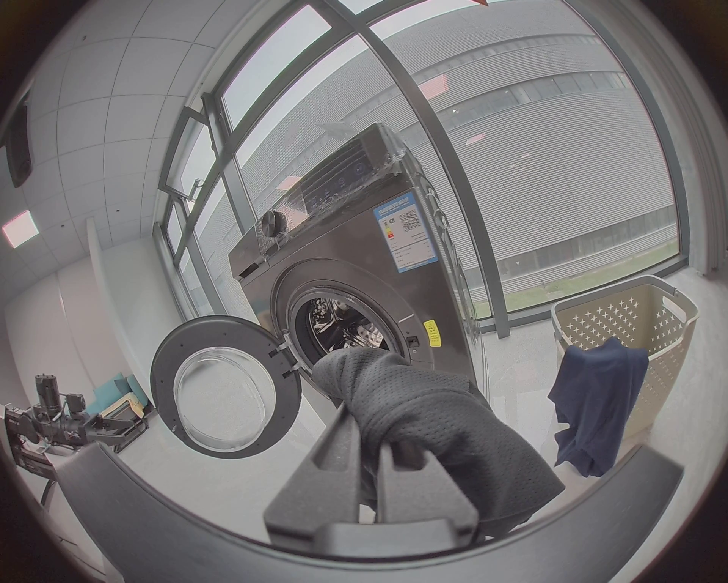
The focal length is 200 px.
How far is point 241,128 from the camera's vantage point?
46.60 inches

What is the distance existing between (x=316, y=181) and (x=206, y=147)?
7.167ft

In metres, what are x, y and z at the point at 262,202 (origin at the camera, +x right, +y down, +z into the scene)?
(-0.824, -0.710, 1.406)

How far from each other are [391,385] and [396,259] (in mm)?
253

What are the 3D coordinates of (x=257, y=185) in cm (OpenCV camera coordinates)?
(-87.7, -86.1, 137.3)

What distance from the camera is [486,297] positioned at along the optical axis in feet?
3.18

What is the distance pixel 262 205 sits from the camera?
141.4 cm

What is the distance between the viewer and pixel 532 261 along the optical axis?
80.4 cm

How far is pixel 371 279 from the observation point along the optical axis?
349 millimetres

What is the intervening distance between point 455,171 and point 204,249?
2848 millimetres

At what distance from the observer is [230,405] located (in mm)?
440

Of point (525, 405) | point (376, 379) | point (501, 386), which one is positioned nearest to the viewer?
point (376, 379)

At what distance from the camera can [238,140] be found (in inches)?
48.94

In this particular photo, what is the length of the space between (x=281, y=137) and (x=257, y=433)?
167.1 cm

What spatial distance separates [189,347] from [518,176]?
1391 mm

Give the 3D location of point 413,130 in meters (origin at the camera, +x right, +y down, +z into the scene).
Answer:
(0.244, -0.800, 0.801)

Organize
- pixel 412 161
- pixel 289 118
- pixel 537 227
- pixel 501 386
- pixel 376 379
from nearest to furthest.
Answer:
pixel 376 379
pixel 412 161
pixel 501 386
pixel 537 227
pixel 289 118

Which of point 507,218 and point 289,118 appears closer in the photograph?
point 507,218

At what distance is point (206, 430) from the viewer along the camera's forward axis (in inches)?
15.47

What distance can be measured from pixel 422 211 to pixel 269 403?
618mm

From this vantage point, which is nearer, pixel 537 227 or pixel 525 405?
pixel 525 405

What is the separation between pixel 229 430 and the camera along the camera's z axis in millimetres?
429
